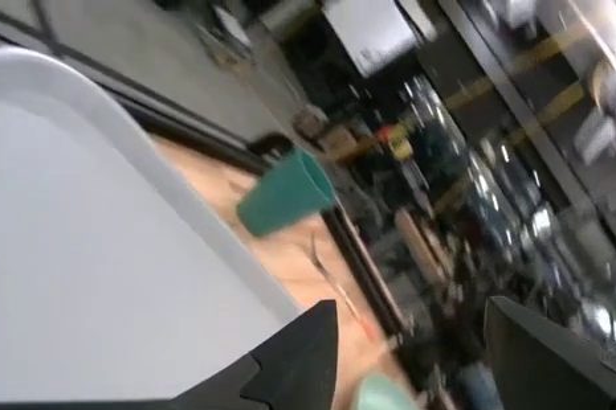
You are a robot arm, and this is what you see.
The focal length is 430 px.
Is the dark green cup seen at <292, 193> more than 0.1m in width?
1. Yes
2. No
2
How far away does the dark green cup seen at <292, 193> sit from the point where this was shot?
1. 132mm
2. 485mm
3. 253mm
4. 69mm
2
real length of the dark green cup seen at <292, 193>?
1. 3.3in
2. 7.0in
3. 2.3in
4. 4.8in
4
